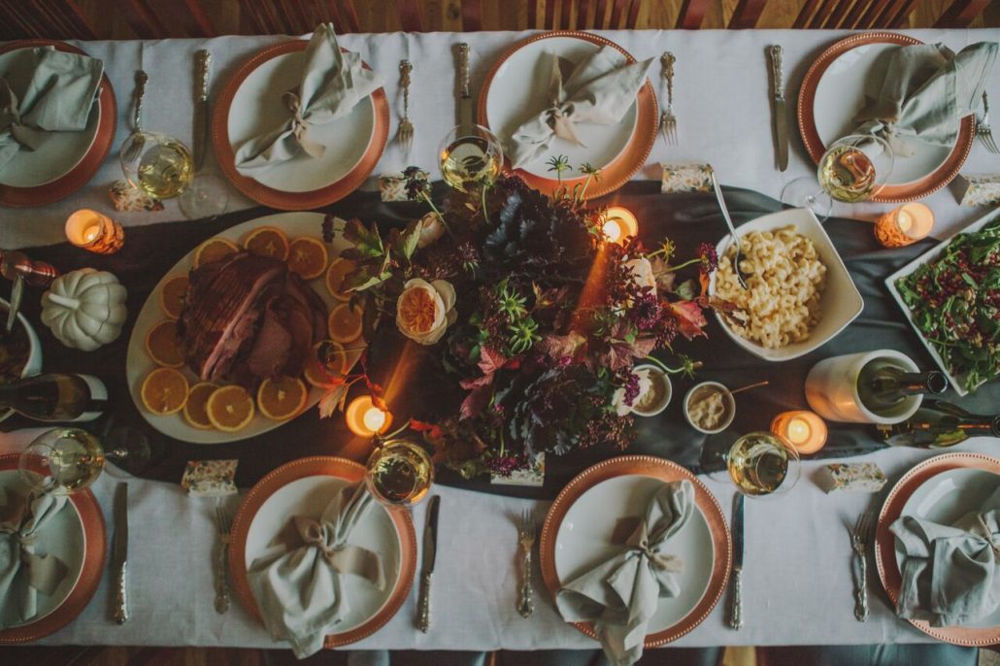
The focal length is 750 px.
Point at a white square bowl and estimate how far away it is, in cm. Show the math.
Position in the image: (830, 300)
Edges: (788, 210), (816, 348)
Size in pixels = sqrt((816 - 788)^2 + (348 - 210)^2) = 141 px
Real size: about 23.5 cm
Distance from the camera = focal length * real size / size in pixels = 750 * 23.5 / 141 = 125.0 cm
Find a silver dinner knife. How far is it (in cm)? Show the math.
Position in the image: (120, 556)
Edges: (119, 623), (121, 483)
Size in pixels = sqrt((121 - 119)^2 + (623 - 483)^2) = 140 px
Real size: about 23.9 cm
Distance from the camera = focal length * real size / size in pixels = 750 * 23.9 / 140 = 128.0 cm
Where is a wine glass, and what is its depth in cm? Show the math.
Position in the image: (72, 459)
Edges: (18, 469), (148, 446)
Size in pixels = sqrt((148 - 18)^2 + (469 - 446)^2) = 132 px
Real size: about 21.7 cm
Distance from the camera = focal length * real size / size in pixels = 750 * 21.7 / 132 = 123.3 cm
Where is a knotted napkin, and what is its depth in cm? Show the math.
Position in the image: (314, 573)
Edges: (276, 639), (364, 487)
Size in pixels = sqrt((364 - 276)^2 + (639 - 487)^2) = 176 px
Real size: about 28.8 cm
Distance from the camera = focal length * real size / size in pixels = 750 * 28.8 / 176 = 122.7 cm
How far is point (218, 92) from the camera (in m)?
1.407
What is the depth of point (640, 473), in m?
1.292
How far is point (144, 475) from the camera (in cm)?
130.2
